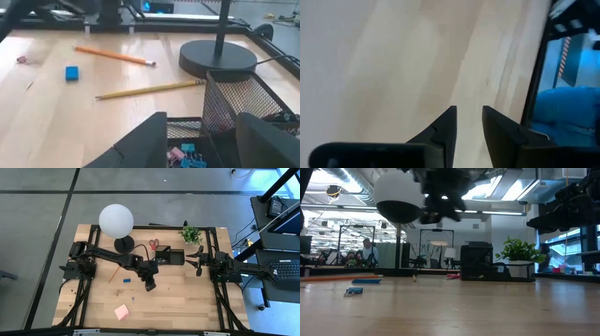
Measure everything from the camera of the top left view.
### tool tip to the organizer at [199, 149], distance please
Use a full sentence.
The separation between the fingertips and the organizer at [199, 149] measures 0.239 metres.

